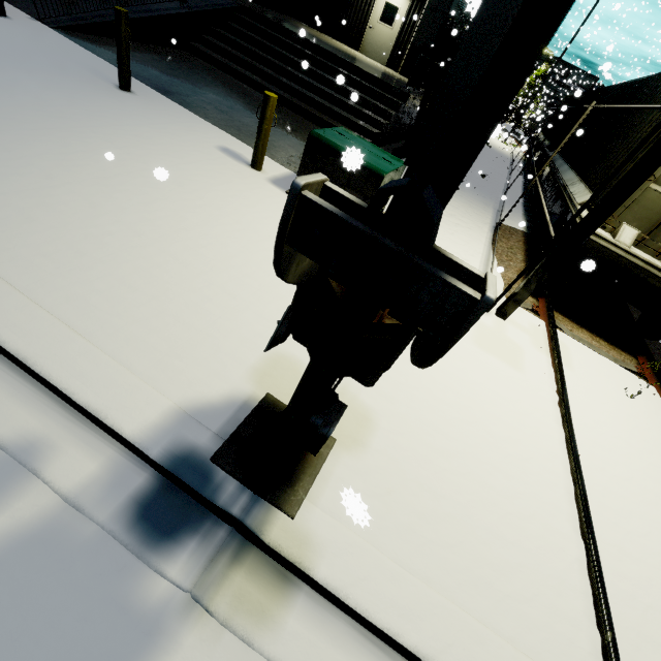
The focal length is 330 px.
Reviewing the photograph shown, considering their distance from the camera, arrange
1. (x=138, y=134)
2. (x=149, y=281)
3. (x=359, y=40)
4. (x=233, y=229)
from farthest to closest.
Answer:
(x=359, y=40) > (x=138, y=134) > (x=233, y=229) > (x=149, y=281)

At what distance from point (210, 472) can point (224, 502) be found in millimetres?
218

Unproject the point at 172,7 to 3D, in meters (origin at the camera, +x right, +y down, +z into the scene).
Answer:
(-4.55, -9.33, 9.55)

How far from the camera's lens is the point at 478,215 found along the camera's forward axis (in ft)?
31.8

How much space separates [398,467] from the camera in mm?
2766

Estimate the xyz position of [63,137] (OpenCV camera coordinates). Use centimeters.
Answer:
(-353, -255, 438)

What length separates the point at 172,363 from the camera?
2.68m

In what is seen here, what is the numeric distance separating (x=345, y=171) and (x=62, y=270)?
391 cm

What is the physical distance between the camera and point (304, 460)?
8.04ft

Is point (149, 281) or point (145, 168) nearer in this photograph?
point (149, 281)

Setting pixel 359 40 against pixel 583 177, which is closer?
pixel 583 177

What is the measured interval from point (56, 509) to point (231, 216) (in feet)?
12.0

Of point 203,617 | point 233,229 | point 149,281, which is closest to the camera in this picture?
point 203,617

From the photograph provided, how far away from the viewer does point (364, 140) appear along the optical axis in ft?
18.8

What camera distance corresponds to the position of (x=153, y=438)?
2213 millimetres

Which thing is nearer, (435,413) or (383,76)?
(435,413)

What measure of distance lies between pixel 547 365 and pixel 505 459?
2.25 metres

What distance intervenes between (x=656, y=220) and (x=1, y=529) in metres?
8.57

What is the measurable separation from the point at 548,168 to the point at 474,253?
8.82m

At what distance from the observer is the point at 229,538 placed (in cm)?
218

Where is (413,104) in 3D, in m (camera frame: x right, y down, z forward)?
(2.89, -7.84, 11.48)

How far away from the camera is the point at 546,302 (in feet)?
20.6

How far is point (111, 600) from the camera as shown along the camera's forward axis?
184 cm
